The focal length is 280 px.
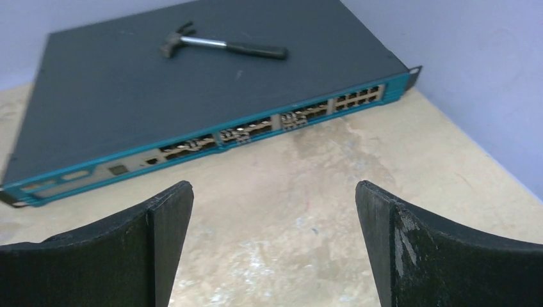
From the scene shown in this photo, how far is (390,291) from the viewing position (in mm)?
106

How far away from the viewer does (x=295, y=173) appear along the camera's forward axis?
11.83 inches

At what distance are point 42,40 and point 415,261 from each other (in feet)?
1.879

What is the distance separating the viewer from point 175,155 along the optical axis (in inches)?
12.00

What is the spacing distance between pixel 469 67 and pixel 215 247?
332mm

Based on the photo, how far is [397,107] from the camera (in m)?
0.346

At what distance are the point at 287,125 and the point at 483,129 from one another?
0.224 meters

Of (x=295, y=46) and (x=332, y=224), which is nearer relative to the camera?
(x=332, y=224)

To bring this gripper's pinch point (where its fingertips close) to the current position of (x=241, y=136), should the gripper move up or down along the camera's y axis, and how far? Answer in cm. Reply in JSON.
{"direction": "up", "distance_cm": 4.0}

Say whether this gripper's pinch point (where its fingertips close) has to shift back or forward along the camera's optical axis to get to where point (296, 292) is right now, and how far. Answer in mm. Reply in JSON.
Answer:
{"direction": "forward", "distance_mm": 83}

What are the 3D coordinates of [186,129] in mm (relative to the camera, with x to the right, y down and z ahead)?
(-95, -30, 290)

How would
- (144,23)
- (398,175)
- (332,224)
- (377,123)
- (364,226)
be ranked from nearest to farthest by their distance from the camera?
1. (364,226)
2. (332,224)
3. (398,175)
4. (377,123)
5. (144,23)

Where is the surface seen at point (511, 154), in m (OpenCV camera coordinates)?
(0.251, -0.004, 0.294)

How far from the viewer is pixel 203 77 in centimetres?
33.6

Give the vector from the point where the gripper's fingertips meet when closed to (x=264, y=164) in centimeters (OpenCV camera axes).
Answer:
(-1.2, -0.8, 16.0)

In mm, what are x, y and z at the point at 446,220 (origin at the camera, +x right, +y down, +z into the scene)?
(57, 21, 92)

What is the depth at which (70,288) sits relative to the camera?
62 mm

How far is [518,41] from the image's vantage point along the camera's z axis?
0.255 m

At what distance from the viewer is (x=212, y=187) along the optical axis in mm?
297

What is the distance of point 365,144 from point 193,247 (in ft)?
0.698

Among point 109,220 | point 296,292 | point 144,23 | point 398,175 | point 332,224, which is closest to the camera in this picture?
point 109,220

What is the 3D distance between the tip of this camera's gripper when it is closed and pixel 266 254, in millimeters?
126

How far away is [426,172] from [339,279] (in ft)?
0.484

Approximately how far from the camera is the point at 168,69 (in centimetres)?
35.0

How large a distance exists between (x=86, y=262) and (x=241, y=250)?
0.199m
